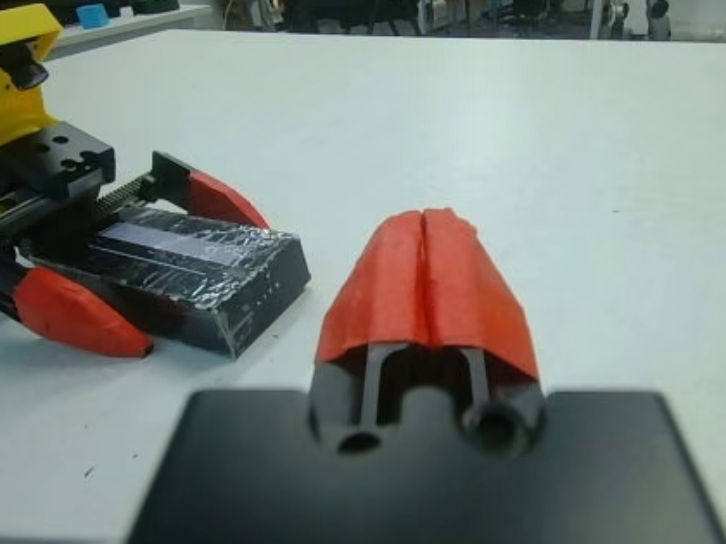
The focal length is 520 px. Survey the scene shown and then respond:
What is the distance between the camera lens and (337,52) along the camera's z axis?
73.5 centimetres

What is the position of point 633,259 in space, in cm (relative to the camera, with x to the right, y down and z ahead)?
(13.1, -0.6, 23.8)

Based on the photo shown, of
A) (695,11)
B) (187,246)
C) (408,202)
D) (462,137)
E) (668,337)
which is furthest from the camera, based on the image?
(695,11)

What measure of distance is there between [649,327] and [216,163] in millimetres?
323

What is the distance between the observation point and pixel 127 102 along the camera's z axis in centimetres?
59.0

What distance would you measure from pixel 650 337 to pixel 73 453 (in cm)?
21.5

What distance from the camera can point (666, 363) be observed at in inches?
7.16

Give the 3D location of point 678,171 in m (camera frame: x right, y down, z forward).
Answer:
(0.202, -0.065, 0.311)

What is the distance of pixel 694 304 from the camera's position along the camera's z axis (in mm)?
207

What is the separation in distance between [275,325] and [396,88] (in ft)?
1.25

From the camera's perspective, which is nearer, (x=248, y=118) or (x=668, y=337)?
(x=668, y=337)

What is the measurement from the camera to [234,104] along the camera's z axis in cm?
54.4

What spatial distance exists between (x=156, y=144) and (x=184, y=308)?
11.52 inches

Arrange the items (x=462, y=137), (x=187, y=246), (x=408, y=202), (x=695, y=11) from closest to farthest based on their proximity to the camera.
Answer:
(x=187, y=246) → (x=408, y=202) → (x=462, y=137) → (x=695, y=11)

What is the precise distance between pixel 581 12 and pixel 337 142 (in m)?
3.64

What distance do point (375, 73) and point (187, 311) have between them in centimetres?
47.4

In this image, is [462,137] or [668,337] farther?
[462,137]

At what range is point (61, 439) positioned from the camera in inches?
7.56

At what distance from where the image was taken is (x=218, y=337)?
0.21 metres

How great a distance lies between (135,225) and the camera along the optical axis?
25.9 cm

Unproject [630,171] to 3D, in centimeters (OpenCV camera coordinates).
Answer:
(17.3, -6.5, 31.9)

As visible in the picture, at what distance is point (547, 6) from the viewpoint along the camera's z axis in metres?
3.28

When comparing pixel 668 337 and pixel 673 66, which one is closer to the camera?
pixel 668 337
